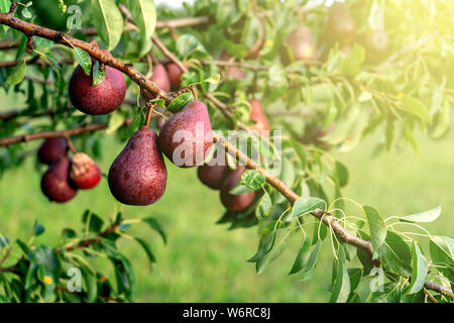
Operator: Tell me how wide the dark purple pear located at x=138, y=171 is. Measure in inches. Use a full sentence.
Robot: Measured across, the dark purple pear located at x=138, y=171 comes to 2.6 in.
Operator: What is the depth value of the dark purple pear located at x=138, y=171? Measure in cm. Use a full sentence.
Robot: The dark purple pear located at x=138, y=171 appears at a camera distance of 83.8 cm.
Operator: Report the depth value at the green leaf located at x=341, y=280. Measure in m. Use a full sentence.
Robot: The green leaf located at x=341, y=280 lies at roughly 0.884 m from the camera.
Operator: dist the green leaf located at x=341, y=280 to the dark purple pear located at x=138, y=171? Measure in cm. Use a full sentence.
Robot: The distance separating the green leaf located at x=341, y=280 and the dark purple pear located at x=138, y=171 is roughly 27.9 cm.
